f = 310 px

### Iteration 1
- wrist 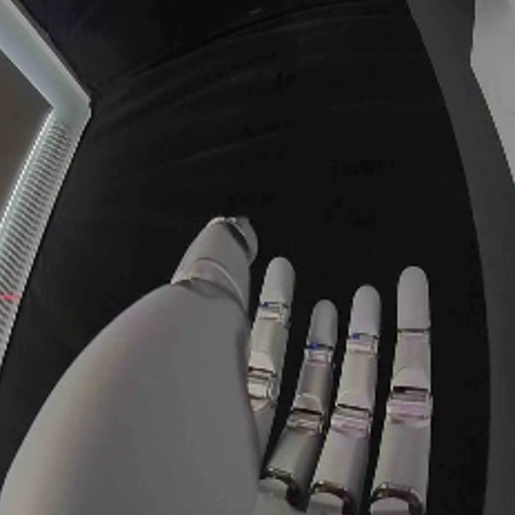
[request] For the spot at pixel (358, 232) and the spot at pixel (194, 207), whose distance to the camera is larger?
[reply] From the camera's viewpoint, the farther of the spot at pixel (358, 232) and the spot at pixel (194, 207) is the spot at pixel (194, 207).

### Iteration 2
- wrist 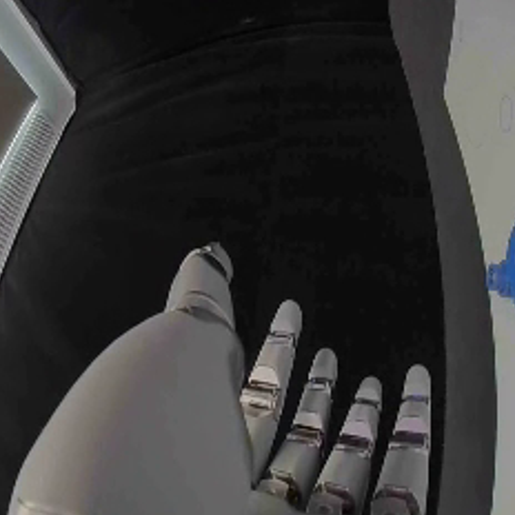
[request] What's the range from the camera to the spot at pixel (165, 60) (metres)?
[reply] The spot at pixel (165, 60) sits 1.308 metres from the camera.
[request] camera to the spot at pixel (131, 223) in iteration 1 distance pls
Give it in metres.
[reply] The spot at pixel (131, 223) in iteration 1 is at a depth of 0.960 metres.
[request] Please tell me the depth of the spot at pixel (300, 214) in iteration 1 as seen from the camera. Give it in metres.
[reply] The camera is separated from the spot at pixel (300, 214) in iteration 1 by 0.717 metres.
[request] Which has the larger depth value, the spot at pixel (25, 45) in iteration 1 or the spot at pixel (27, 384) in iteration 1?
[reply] Of the two, the spot at pixel (25, 45) in iteration 1 and the spot at pixel (27, 384) in iteration 1, the farther is the spot at pixel (25, 45) in iteration 1.
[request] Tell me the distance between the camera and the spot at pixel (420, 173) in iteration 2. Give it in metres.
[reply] The camera is separated from the spot at pixel (420, 173) in iteration 2 by 0.671 metres.
